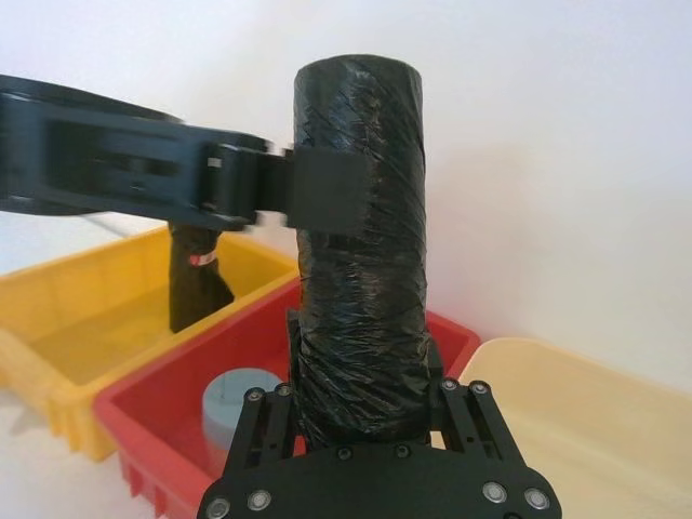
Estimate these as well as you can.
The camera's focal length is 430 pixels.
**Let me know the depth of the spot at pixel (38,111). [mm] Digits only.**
80

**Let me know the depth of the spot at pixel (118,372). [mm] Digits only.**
273

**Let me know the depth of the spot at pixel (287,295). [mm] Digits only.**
395

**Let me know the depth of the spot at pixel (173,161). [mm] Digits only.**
96

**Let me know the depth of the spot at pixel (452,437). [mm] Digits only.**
134

